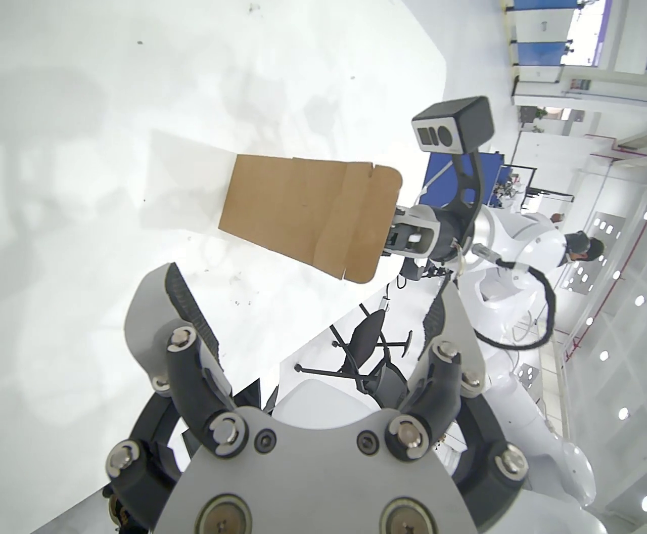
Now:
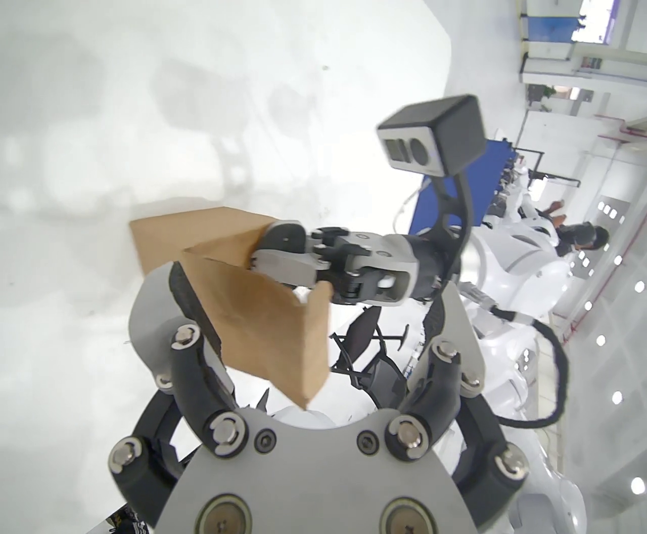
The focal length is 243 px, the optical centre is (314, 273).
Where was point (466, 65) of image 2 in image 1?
[460, 89]
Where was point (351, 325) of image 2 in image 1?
[356, 331]
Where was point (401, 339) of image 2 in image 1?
[405, 345]
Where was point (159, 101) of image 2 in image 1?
[244, 95]
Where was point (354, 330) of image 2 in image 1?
[358, 337]
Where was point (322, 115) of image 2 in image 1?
[343, 117]
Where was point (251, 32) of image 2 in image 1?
[301, 53]
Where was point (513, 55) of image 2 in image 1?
[504, 79]
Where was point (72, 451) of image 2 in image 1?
hidden
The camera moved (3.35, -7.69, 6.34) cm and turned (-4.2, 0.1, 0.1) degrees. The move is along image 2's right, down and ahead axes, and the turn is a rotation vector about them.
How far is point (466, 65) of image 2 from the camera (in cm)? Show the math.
Same point in image 1: (460, 89)
Lens distortion: too large to triangulate
Estimated depth ≈ 246.3 cm
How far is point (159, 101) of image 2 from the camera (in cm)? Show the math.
Same point in image 1: (244, 95)
Lens distortion: too large to triangulate
Estimated depth ≈ 15.5 cm
